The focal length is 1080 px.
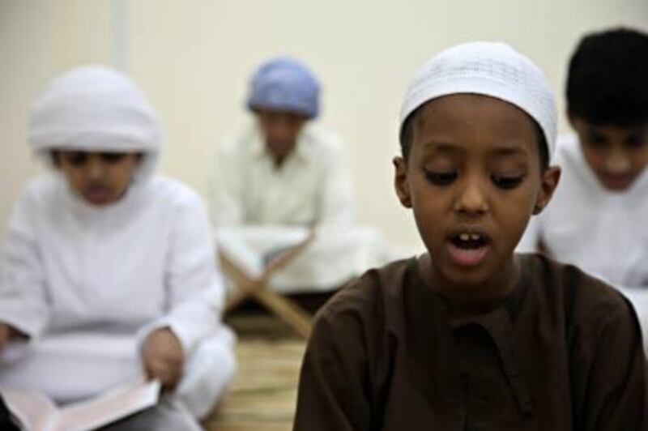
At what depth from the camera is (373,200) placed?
227 inches

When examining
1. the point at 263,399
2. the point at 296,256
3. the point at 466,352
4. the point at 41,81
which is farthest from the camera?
the point at 41,81

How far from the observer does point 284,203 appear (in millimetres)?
4840

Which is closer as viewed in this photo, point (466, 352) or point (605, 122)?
point (466, 352)

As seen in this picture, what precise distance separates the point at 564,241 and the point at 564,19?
284 centimetres

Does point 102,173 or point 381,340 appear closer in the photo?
point 381,340

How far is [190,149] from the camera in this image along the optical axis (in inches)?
225

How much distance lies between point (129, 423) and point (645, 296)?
127 cm

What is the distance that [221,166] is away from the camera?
4922mm

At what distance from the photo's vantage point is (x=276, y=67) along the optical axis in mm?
4805

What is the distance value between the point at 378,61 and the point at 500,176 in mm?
4316

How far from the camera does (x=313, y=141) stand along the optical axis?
16.1ft

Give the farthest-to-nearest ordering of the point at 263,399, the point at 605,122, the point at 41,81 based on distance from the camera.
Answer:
the point at 41,81 > the point at 263,399 > the point at 605,122

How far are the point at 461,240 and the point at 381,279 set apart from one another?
192 mm

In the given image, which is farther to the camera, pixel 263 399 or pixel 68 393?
pixel 263 399

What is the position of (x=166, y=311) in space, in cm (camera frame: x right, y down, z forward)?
(-41, 25, 280)

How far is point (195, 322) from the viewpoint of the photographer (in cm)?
270

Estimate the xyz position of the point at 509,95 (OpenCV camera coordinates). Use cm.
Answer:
(23, -15, 137)

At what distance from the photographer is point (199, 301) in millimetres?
2752

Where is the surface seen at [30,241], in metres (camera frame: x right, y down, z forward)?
(-0.75, 0.07, 2.77)

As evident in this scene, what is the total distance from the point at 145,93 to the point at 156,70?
0.45 feet

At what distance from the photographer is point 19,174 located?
5.06m

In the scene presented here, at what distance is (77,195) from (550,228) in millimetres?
1232
